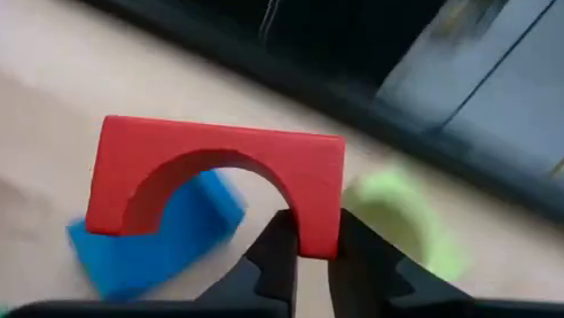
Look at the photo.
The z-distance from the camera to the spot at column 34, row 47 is 7.6 in.
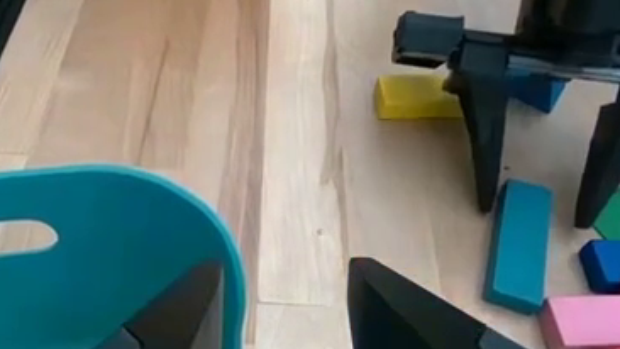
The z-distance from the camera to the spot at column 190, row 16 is 15.6 in.
